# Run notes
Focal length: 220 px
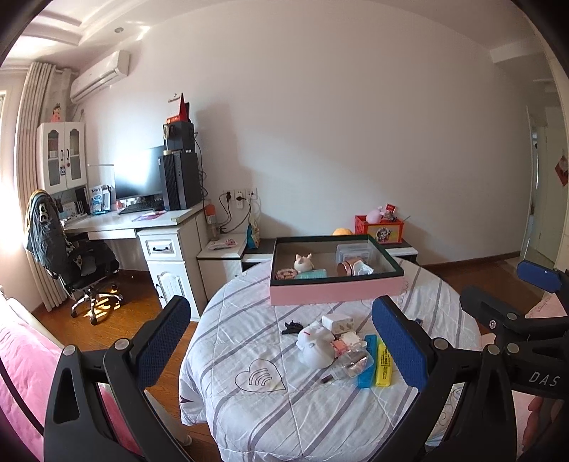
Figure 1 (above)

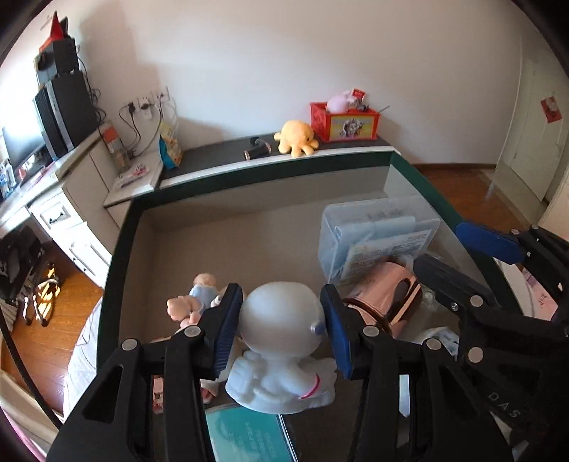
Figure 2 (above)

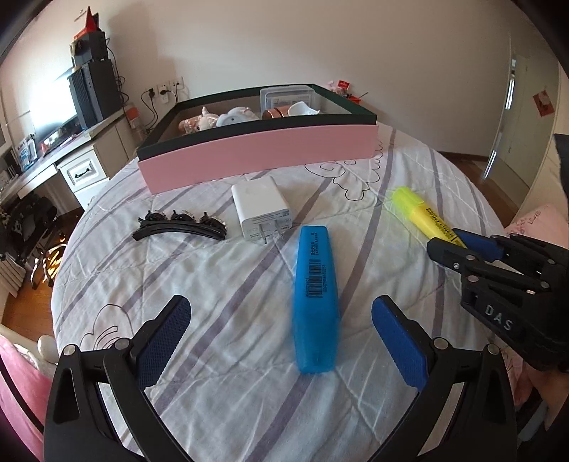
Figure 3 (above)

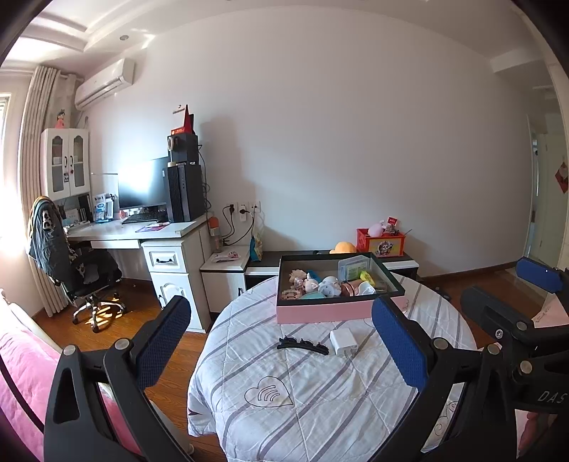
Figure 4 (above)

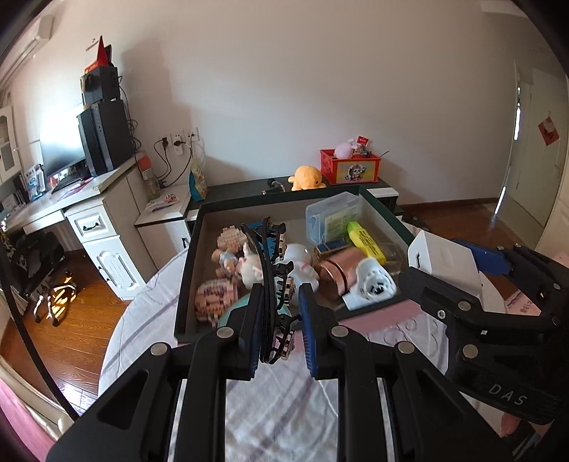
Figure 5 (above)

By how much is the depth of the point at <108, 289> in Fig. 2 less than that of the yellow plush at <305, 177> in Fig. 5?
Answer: 1.00 metres.
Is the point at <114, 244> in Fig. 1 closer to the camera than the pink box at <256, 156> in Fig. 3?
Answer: No.
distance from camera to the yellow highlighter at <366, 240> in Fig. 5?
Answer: ~0.27 metres.
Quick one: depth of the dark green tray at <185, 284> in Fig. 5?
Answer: ~0.22 metres.
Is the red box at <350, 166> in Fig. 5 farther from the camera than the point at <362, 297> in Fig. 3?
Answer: Yes.
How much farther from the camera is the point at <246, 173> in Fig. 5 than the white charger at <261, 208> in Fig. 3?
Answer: 1.17 metres.
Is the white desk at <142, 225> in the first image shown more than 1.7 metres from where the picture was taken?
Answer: No.
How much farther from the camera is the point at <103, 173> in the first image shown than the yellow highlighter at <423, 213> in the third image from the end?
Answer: 1.44 metres.
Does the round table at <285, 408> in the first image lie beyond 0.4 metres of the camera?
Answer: No.
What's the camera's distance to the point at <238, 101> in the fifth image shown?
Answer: ~1.07 metres.
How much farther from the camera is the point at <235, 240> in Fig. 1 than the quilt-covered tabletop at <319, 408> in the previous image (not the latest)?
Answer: 1.31 metres.
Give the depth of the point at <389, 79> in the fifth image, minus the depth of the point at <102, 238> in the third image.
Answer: 0.89 metres.
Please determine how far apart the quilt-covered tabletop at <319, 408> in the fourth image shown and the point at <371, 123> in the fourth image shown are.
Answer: ~1.74 metres.
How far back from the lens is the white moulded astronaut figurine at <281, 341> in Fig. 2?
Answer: ~0.08 metres.
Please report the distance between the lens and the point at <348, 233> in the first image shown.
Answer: ~1.37 metres.
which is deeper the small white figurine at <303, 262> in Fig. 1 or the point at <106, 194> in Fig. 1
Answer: The point at <106, 194> in Fig. 1.
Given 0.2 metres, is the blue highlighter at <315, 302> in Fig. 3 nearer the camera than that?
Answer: Yes.
